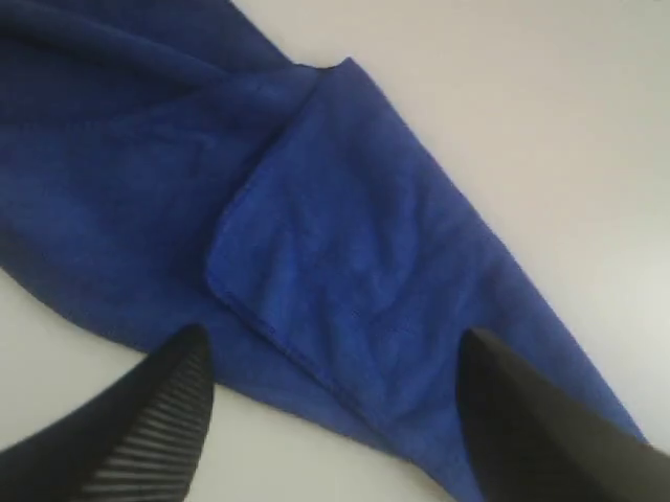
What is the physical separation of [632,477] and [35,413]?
252mm

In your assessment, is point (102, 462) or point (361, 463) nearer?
point (102, 462)

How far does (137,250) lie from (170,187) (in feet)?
0.12

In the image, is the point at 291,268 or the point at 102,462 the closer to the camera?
the point at 102,462

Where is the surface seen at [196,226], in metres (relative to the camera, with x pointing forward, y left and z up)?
(0.258, 0.068, 0.002)

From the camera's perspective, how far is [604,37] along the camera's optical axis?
0.29 meters

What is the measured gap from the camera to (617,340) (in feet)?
0.85

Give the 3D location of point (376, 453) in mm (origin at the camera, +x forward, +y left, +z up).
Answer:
(241, -20, -104)

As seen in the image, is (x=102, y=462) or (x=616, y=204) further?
(x=616, y=204)

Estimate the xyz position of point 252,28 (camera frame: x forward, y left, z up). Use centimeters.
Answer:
(28.5, 4.4, 11.1)

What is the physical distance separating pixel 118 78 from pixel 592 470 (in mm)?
275

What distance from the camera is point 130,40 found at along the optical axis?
0.28 metres

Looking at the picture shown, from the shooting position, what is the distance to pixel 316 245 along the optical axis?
26.0 cm

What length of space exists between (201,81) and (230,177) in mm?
54

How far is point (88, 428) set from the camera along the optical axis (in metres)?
0.07

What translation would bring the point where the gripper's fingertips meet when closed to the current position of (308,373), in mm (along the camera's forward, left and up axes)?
(127, 12, -37)

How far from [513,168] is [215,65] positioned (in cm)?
16.9

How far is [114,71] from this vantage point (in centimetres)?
27.3

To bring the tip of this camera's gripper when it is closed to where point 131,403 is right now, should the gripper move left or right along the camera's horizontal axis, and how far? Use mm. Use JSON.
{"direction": "left", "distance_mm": 31}

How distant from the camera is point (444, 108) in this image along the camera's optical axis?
0.28m

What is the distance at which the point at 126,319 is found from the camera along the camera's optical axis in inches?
9.65

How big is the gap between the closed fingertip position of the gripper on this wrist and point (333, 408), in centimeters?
13.5

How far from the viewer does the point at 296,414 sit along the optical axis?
0.24 meters

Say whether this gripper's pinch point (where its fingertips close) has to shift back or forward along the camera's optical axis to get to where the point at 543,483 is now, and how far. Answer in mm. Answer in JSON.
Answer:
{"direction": "back", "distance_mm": 45}

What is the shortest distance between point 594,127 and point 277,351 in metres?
0.21
